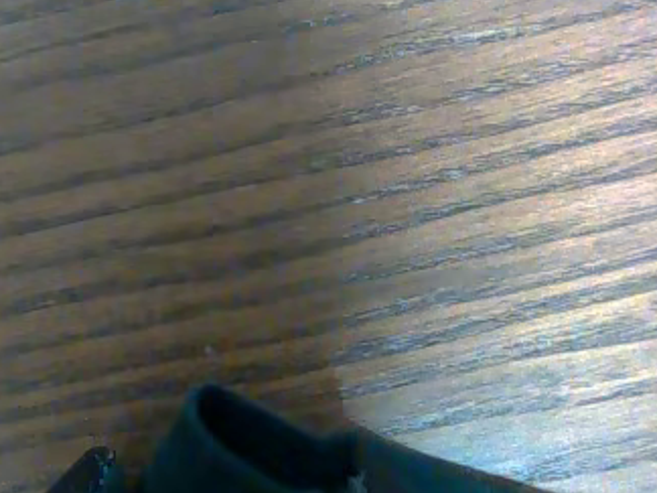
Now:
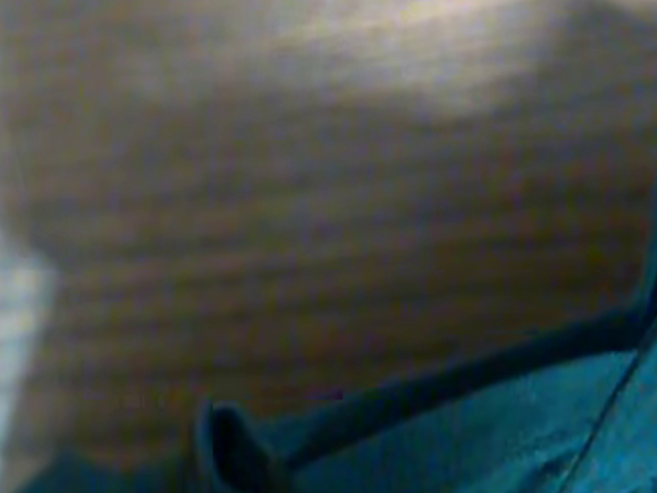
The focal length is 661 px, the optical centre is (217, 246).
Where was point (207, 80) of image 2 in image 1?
[254, 331]
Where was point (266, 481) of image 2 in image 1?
on the gripper
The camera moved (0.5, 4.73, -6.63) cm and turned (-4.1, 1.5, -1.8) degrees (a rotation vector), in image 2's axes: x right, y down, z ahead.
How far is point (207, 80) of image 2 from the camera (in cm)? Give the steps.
Same point in image 1: (254, 331)
Lens distortion: small
Corrected for the turn = (254, 331) rotated by (4.1, -1.5, 1.8) degrees = (235, 284)
Disparity in y = 284 - 80 = 204 px
Pixels from centre = 284 - 246 = 38 px
Depth = (focal length * move down - pixels from centre * move ahead) / disparity = (661 * 4.73 - 38 * (-6.63)) / 204 = (3126.53 - (-251.94)) / 204 = 3378.47 / 204 = 16.6 cm
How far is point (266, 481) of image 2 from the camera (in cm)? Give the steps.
Same point in image 1: it moves with the camera, so can't triangulate
Depth ~ 8.0 cm
